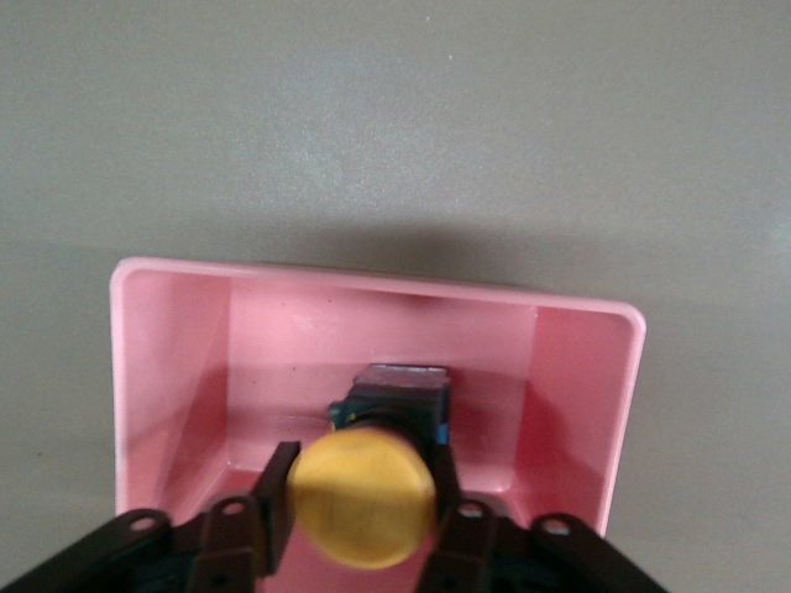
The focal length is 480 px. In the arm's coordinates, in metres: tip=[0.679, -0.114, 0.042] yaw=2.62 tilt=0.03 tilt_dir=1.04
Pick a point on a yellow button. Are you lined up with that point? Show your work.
Yellow button: at (365, 496)
Going straight down, the gripper lands at: (367, 472)
Offset right in the picture ~ 0.002 m
Offset up in the picture ~ 0.017 m, ignoring height (the point only appears below the landing spot because of the viewpoint)
Picture right, in the arm's axes = (cos(yaw), sin(yaw)) = (cos(2.62), sin(2.62)) = (-0.867, 0.498)
Picture up, in the arm's axes = (-sin(yaw), cos(yaw)) = (-0.498, -0.867)
Move = offset right * picture right + offset up * picture up = 0.002 * (-0.867, 0.498) + 0.017 * (-0.498, -0.867) = (-0.010, -0.014) m
Goal = tip + move = (0.679, -0.114) + (-0.010, -0.014) = (0.669, -0.128) m
Distance to move = sqrt((-0.010)**2 + (-0.014)**2) = 0.017 m
Lined up (within 0.02 m)? 0.017 < 0.02, so yes
